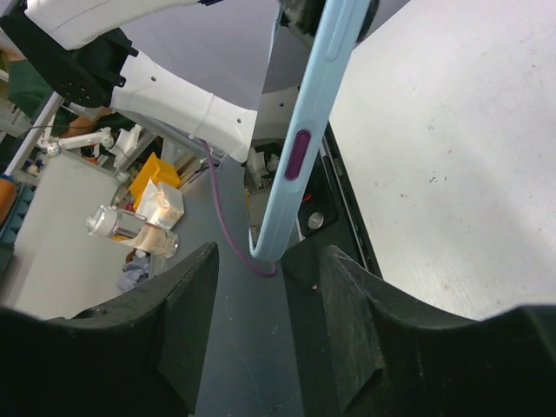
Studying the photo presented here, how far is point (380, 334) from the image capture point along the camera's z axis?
6.6 centimetres

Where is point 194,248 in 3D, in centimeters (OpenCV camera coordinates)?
(-19.2, 9.7, 80.1)

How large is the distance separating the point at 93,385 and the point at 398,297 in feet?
0.226

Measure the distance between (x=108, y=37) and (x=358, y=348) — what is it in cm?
44.0

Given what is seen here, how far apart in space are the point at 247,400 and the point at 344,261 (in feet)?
1.582

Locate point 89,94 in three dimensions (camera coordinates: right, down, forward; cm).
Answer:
(-21.9, -13.3, 39.8)

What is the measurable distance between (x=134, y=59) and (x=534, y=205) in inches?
18.70

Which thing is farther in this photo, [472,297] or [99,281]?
[99,281]

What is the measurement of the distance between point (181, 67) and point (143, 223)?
0.370 meters

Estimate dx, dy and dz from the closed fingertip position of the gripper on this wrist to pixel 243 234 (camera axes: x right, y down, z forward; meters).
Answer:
(-0.062, 0.036, 0.534)

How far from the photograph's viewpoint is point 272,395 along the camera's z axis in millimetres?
481

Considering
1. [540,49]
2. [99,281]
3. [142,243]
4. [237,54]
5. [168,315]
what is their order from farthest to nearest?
[99,281] > [142,243] > [237,54] > [540,49] > [168,315]

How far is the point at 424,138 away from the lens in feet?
1.560

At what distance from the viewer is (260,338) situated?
21.28 inches

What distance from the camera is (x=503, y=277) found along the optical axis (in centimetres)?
34.1

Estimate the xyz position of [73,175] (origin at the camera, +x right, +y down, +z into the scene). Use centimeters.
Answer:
(-169.9, -27.0, 284.1)

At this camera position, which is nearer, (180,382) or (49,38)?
(180,382)

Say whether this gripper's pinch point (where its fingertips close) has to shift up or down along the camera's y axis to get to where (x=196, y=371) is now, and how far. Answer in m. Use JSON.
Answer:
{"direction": "down", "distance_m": 0.032}

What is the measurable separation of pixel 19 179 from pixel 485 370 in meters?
3.204

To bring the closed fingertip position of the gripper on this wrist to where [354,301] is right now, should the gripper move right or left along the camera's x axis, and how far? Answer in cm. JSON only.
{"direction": "right", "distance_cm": 2.3}

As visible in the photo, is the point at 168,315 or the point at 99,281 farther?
the point at 99,281

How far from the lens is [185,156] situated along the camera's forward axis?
1052 millimetres

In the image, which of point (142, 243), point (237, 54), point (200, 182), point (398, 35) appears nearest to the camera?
point (398, 35)

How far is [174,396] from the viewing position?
8.2 centimetres

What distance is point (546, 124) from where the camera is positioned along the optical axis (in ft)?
1.214

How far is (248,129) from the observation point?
0.480 metres

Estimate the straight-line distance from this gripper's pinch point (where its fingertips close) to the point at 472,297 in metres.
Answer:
0.302
